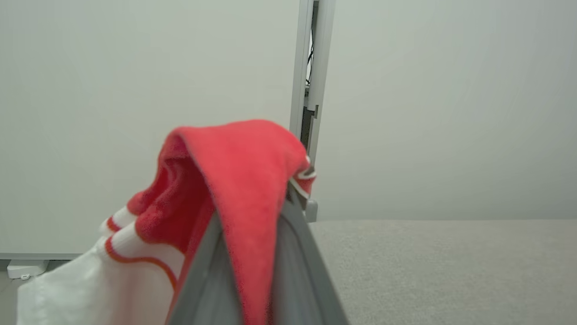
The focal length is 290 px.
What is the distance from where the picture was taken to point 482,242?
0.474 metres

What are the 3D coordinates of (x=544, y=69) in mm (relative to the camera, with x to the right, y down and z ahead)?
(656, -239, 755)

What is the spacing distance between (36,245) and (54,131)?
342 millimetres

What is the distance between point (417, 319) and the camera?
0.326 metres

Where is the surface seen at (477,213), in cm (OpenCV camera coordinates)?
(56.8, 15.2, 92.1)

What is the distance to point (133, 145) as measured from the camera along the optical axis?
0.662 meters

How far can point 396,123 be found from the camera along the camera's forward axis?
0.761m

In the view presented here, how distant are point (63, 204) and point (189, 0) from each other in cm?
59.5

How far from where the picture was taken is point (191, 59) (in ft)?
2.015

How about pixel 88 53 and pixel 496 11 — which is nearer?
pixel 88 53

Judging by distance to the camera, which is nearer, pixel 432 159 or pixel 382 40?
pixel 382 40

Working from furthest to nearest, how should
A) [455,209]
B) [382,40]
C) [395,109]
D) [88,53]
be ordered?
[455,209]
[395,109]
[382,40]
[88,53]

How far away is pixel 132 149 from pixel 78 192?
185 mm

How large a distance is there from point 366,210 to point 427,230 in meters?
0.350

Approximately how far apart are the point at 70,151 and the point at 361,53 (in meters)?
0.732

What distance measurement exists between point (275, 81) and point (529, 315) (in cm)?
57.4

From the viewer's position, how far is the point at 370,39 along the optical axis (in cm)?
66.6

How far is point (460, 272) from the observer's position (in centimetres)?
39.9

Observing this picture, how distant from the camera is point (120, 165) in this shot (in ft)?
2.211

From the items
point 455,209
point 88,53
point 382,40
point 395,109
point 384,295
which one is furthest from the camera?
point 455,209

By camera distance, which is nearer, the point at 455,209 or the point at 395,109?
the point at 395,109

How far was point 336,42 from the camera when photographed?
2.155 feet

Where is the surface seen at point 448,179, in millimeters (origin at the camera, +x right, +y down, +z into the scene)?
(449, 48, 855)
